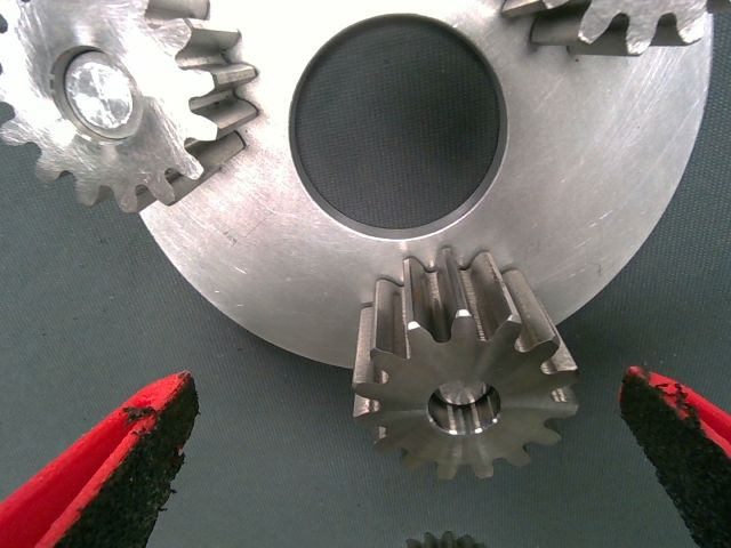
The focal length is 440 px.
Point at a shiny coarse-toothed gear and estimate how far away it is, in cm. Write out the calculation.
Pixel: (465, 368)
Endpoints: (356, 366), (573, 359)
Apparent size = sqrt((573 - 356)^2 + (366 - 359)^2) = 217 px
True size: about 4.7 cm
Depth = focal length * true size / apparent size = 440 * 4.7 / 217 = 9.5 cm
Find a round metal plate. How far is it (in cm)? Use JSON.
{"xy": [600, 130], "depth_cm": 10.1}
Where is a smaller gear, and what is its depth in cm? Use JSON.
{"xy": [595, 27], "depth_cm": 6.7}
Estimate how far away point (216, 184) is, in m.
0.107
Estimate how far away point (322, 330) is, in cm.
12.8
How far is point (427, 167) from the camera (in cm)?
11.1
